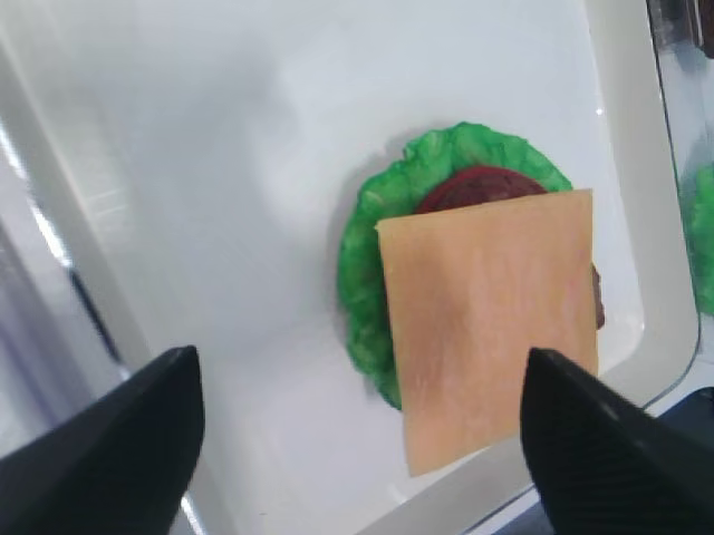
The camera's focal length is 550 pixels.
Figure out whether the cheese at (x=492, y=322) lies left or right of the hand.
right
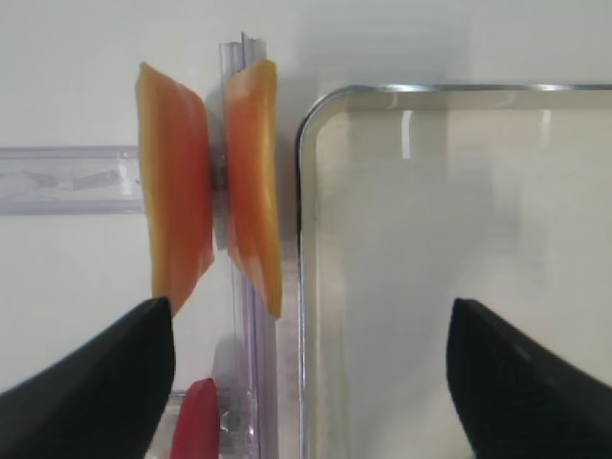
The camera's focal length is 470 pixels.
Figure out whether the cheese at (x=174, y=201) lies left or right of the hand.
left
